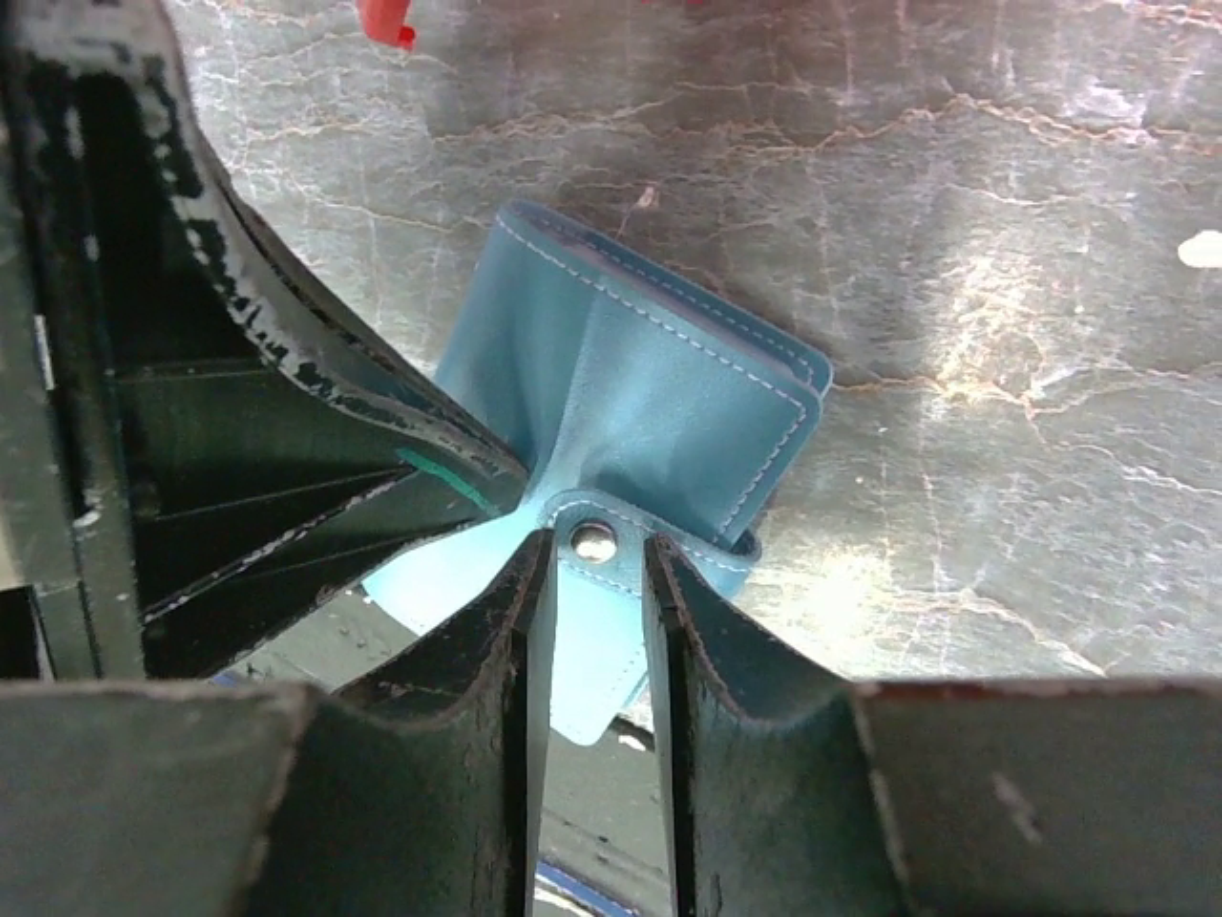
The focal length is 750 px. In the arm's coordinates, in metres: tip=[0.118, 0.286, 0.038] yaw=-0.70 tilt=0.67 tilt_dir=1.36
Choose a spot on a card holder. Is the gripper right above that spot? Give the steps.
Card holder: pixel (655, 409)
Going straight down, the gripper lands at: (609, 535)
Gap right in the image ≈ 0.009 m
Gap up in the image ≈ 0.028 m
Image right, in the arm's axes = (cos(yaw), sin(yaw)) = (cos(-0.70), sin(-0.70)) = (0.765, -0.644)
Image up, in the arm's axes = (-sin(yaw), cos(yaw)) = (0.644, 0.765)
Move = gap right * image right + gap up * image up = 0.009 * (0.765, -0.644) + 0.028 * (0.644, 0.765) = (0.025, 0.016) m
New position = tip + move = (0.118, 0.286) + (0.025, 0.016) = (0.143, 0.302) m
Distance to move = sqrt(0.025^2 + 0.016^2) = 0.030 m
Lined up (within 0.02 m)? 0.030 >= 0.02, so no
